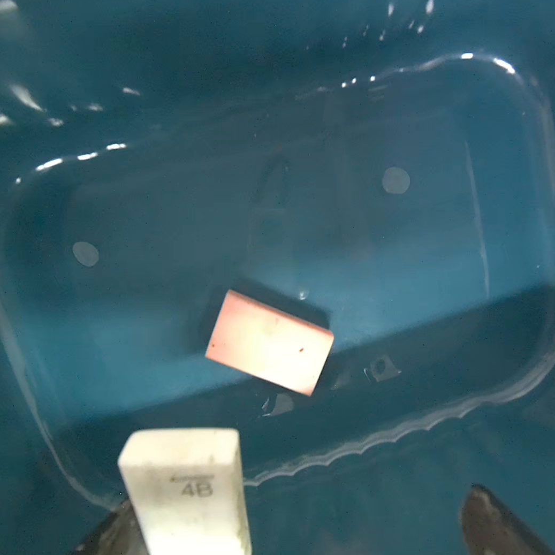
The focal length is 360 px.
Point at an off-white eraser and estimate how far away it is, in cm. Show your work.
Position in the image: (179, 465)
Edge pixels: (135, 513), (244, 501)
Apparent size = sqrt((244 - 135)^2 + (513 - 501)^2) = 110 px
Actual size: about 2.3 cm
Depth = focal length * actual size / apparent size = 360 * 2.3 / 110 = 7.5 cm
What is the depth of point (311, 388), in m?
0.142
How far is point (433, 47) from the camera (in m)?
0.125
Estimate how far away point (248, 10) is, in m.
0.089
